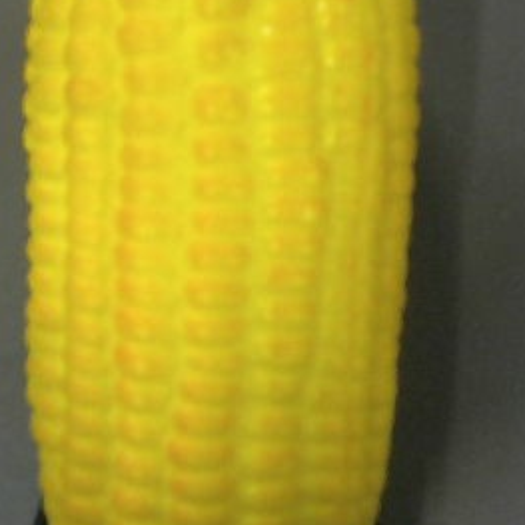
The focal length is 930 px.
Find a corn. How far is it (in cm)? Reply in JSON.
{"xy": [224, 30], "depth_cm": 10.4}
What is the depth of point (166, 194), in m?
0.107
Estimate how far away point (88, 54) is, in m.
0.109
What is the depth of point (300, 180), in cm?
10.7
